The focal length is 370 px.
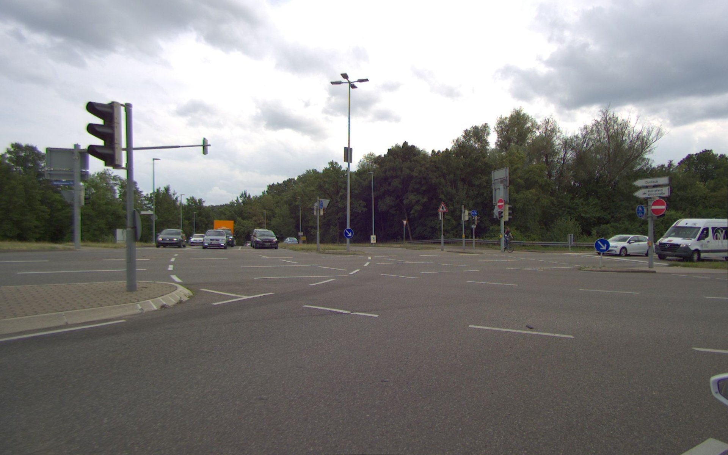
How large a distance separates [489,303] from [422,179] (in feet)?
124

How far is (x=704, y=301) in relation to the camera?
8.33 metres

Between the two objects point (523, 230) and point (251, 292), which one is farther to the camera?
point (523, 230)

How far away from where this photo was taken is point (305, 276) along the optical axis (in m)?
10.7

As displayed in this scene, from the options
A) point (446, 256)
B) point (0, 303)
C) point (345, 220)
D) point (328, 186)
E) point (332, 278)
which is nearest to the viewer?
point (0, 303)

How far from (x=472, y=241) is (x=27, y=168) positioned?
254 ft

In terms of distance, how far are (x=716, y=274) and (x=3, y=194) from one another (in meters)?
76.6

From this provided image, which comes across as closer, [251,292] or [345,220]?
[251,292]

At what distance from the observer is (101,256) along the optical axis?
14.2m

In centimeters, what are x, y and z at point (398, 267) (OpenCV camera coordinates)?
(121, 135, 1410)

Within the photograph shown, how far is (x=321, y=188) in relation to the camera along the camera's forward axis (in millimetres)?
51219

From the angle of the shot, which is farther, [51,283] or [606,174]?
[606,174]

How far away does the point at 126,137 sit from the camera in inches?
281

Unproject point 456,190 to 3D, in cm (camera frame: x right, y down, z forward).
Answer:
(1034, -434, 4289)

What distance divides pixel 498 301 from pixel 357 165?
69367 millimetres

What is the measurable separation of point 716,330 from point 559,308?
219 cm

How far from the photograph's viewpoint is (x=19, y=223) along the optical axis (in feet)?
187

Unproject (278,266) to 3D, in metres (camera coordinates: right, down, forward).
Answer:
(-3.12, 1.24, 13.14)

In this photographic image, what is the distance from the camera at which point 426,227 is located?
46474mm

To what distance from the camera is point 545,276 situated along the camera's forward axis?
40.1 feet

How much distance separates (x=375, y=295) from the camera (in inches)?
309

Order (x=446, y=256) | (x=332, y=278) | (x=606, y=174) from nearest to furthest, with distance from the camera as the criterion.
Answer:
(x=332, y=278) → (x=446, y=256) → (x=606, y=174)

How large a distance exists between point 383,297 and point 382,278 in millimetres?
3128
